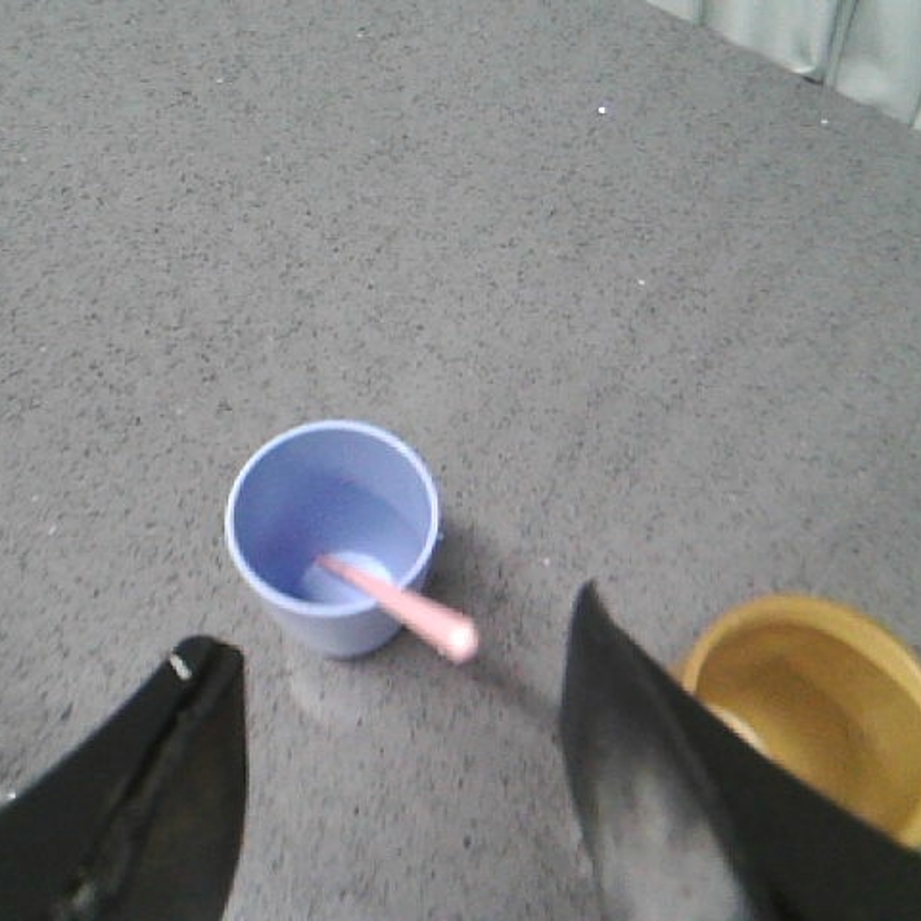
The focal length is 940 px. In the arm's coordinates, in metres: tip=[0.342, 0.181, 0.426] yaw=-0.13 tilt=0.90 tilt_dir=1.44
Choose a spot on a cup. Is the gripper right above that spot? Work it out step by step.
Cup: pixel (801, 672)
Spot straight below the gripper: (406, 919)
Error right in the image ~ 0.145 m
Error up in the image ~ 0.071 m
Image right, in the arm's axes = (cos(yaw), sin(yaw)) = (cos(-0.13), sin(-0.13)) = (0.992, -0.130)
Image up, in the arm's axes = (-sin(yaw), cos(yaw)) = (0.130, 0.992)
Move = error right * image right + error up * image up = 0.145 * (0.992, -0.130) + 0.071 * (0.130, 0.992) = (0.153, 0.052) m
Target = tip + move = (0.342, 0.181) + (0.153, 0.052) = (0.495, 0.233) m
Length of the move = sqrt(0.153**2 + 0.052**2) = 0.162 m
Lined up (within 0.02 m)? 0.162 >= 0.02, so no
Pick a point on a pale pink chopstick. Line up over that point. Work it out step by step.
Pale pink chopstick: pixel (438, 624)
Spot straight below the gripper: (406, 919)
Error right in the image ~ 0.011 m
Error up in the image ~ 0.054 m
Image right, in the arm's axes = (cos(yaw), sin(yaw)) = (cos(-0.13), sin(-0.13)) = (0.992, -0.130)
Image up, in the arm's axes = (-sin(yaw), cos(yaw)) = (0.130, 0.992)
Move = error right * image right + error up * image up = 0.011 * (0.992, -0.130) + 0.054 * (0.130, 0.992) = (0.018, 0.052) m
Target = tip + move = (0.342, 0.181) + (0.018, 0.052) = (0.360, 0.233) m
Length of the move = sqrt(0.018**2 + 0.052**2) = 0.055 m
Lined up already (within 0.02 m)? 0.055 >= 0.02, so no
